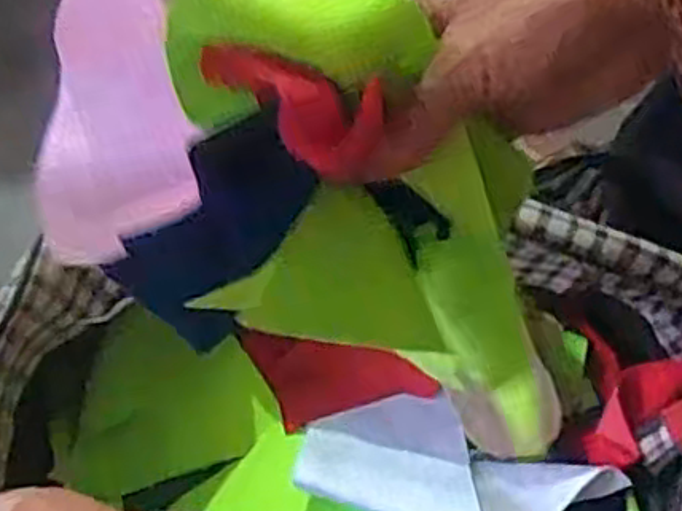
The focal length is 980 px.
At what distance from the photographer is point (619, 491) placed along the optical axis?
56.3 centimetres

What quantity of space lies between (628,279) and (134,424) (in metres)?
0.326

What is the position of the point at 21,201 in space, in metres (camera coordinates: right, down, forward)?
(-0.282, -0.048, 0.865)

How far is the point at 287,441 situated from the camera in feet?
2.005

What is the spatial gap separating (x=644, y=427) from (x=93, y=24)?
39.3 centimetres

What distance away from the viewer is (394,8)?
1.137 feet

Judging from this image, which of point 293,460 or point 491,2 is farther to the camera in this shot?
point 293,460

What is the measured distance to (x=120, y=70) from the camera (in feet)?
1.187

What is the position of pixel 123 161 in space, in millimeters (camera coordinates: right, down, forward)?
(-84, -36, 379)

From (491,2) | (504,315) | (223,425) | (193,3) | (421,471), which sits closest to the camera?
(193,3)

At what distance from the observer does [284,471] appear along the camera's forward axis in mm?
601

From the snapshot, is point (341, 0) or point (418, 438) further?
point (418, 438)

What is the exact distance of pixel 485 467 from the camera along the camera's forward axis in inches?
22.73

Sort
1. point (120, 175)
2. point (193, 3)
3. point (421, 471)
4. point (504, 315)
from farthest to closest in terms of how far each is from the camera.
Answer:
point (421, 471), point (504, 315), point (120, 175), point (193, 3)

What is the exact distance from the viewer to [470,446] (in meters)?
0.588

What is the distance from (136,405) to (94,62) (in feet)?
1.093

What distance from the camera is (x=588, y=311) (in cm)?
71.0

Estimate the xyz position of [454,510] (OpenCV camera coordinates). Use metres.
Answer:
(0.064, 0.144, 0.554)

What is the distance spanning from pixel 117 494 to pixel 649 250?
36.5 centimetres

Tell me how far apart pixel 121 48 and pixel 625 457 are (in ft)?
1.281

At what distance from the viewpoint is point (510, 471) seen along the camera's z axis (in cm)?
57.3

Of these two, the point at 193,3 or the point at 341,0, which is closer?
the point at 193,3

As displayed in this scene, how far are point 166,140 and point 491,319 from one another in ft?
0.590
